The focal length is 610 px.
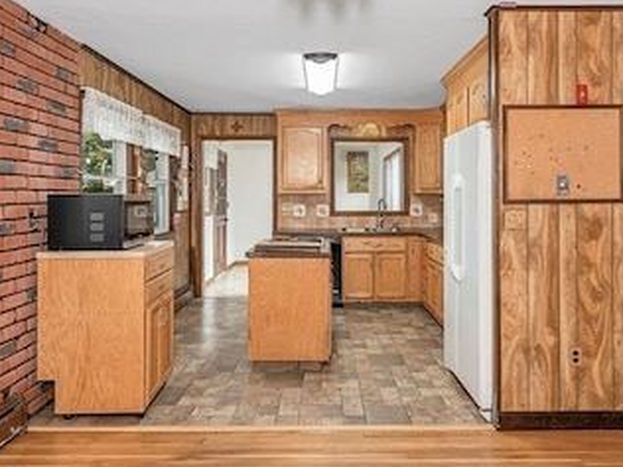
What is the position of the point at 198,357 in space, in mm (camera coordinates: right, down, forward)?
(-902, 984, 4964)

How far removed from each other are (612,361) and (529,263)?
717 mm

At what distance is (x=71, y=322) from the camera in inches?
140

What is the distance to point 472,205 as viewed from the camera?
3.71 metres

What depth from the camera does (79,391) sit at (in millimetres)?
3576

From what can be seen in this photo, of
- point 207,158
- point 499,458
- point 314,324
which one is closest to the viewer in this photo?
point 499,458

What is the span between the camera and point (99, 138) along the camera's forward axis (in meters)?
4.84

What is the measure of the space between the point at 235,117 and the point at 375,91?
2.26 metres

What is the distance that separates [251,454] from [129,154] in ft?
10.4

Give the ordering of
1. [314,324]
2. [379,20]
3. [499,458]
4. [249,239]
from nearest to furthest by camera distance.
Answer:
[499,458] → [379,20] → [314,324] → [249,239]

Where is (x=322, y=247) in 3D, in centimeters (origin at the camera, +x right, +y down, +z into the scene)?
(9, 10, 482)

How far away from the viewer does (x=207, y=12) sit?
3.49 metres

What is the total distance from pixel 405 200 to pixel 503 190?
13.9 ft

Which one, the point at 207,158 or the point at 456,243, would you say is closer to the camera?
the point at 456,243

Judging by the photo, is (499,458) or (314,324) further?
(314,324)

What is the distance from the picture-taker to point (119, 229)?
3.57 m

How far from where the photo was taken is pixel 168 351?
4121 mm

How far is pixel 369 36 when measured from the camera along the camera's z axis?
3.98 m

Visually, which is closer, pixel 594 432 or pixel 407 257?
pixel 594 432

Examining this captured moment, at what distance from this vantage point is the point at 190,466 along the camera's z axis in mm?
3034

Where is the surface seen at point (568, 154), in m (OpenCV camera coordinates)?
(1.44, -0.45, 3.33)

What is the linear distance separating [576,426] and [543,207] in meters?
1.23

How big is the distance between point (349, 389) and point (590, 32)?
2.69m
